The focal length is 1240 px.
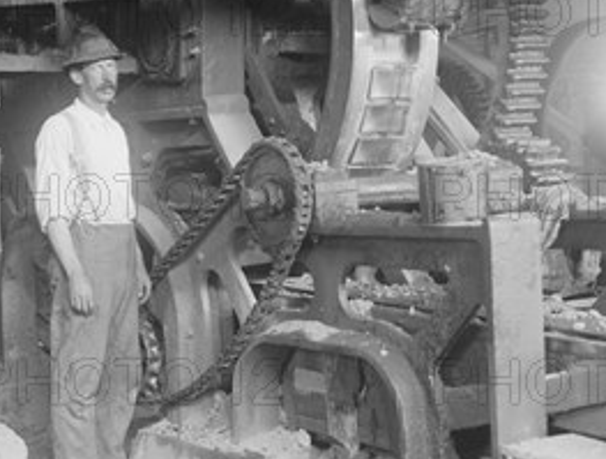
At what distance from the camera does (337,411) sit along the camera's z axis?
4650 millimetres

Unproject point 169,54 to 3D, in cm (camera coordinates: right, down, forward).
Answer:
(-65, -85, 597)

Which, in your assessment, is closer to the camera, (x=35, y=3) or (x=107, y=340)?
(x=107, y=340)

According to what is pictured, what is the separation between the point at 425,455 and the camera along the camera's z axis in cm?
415

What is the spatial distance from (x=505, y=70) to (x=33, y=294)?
110 inches

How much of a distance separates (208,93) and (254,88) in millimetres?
393

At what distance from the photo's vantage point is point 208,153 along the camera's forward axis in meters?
6.01

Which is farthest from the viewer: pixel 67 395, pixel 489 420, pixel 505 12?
pixel 505 12

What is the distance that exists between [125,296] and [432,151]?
2.01 meters

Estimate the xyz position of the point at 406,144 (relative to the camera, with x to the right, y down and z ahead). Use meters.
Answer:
(0.49, -0.41, 5.94)

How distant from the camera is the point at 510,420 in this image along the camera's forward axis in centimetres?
381

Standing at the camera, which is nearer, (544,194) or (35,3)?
(544,194)

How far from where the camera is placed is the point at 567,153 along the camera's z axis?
817 centimetres

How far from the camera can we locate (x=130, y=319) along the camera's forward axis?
526 centimetres

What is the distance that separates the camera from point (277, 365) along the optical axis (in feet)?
16.3

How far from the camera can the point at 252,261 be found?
560cm

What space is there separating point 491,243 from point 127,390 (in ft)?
6.74

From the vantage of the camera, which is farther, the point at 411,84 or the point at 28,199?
the point at 28,199

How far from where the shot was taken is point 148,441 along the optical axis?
542 centimetres

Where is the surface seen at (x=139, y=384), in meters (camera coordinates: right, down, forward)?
(-0.75, 0.70, 5.68)

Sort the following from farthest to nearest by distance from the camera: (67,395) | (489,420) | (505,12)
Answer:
1. (505,12)
2. (67,395)
3. (489,420)

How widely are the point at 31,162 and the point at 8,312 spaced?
34.9 inches

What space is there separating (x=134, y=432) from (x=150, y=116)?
1.54 metres
